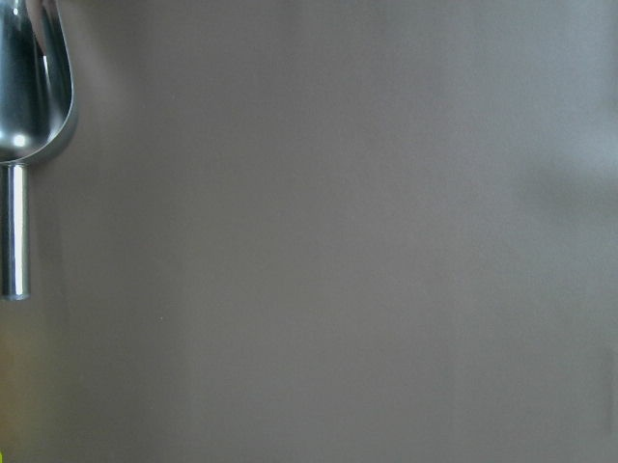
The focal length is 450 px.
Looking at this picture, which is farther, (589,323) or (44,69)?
(589,323)

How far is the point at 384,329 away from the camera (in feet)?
1.218

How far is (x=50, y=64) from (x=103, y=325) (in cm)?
20.5

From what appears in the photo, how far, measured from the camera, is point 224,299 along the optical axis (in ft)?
1.197

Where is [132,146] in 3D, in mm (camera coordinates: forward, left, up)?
(355, 141, 67)

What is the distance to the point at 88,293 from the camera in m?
0.361

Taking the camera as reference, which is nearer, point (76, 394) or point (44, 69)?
point (44, 69)

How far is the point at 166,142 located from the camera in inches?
14.02

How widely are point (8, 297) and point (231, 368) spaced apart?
16.9 cm

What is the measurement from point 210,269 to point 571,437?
340 millimetres

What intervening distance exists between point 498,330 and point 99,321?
0.329 metres

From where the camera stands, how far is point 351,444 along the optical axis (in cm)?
37.6

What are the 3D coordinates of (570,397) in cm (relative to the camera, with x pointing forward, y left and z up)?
(38.1, -22.3, -14.4)

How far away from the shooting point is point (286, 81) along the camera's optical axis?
0.357 m

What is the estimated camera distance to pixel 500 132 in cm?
36.6

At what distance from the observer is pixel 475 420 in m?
0.379

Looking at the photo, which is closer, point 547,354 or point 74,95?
point 74,95

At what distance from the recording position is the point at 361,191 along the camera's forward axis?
364 mm

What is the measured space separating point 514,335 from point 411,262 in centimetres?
10.7

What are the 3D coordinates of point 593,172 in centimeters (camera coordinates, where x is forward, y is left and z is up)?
(37.0, -23.5, 4.8)

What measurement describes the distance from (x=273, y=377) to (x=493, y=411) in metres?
0.189
